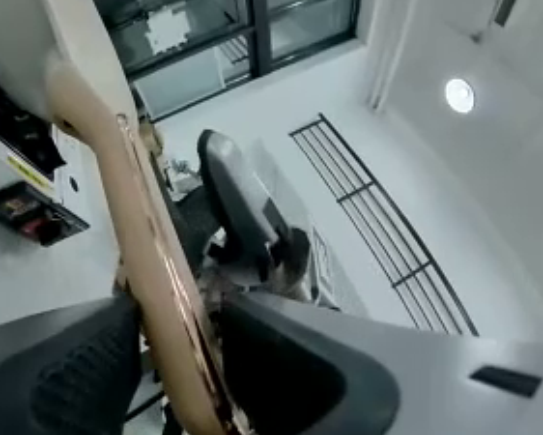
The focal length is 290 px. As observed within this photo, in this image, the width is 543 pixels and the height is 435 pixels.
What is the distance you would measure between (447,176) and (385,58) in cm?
224.8

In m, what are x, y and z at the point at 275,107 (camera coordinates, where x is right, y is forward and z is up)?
(0.118, 4.558, 1.757)

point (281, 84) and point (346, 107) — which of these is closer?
point (281, 84)

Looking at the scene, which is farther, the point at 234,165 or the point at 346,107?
the point at 346,107

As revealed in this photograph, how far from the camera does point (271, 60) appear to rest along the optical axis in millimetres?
4068

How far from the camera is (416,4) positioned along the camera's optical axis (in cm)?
382.5

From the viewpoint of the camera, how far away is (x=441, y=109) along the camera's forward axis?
4.616m

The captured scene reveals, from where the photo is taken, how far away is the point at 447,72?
4.120 meters

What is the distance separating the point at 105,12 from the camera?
7.304 ft

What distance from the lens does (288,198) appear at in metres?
5.042

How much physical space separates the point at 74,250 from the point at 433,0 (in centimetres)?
524.1

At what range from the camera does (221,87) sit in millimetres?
4087

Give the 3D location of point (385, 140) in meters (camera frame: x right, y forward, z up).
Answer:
(2.104, 5.271, 1.315)

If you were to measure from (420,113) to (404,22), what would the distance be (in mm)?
1695

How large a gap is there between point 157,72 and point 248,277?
3.909 metres

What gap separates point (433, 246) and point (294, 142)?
9.138 ft

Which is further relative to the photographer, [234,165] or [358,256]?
[358,256]

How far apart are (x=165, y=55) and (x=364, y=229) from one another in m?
3.781

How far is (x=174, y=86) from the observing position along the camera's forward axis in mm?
3627

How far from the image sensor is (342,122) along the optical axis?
535.4 cm

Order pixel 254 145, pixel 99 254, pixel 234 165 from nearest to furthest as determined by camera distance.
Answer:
pixel 234 165 < pixel 99 254 < pixel 254 145

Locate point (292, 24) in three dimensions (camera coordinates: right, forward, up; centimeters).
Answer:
(45.5, 373.5, 274.5)

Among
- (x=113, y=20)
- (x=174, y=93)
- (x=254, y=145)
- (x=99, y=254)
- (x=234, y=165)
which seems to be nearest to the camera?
(x=234, y=165)
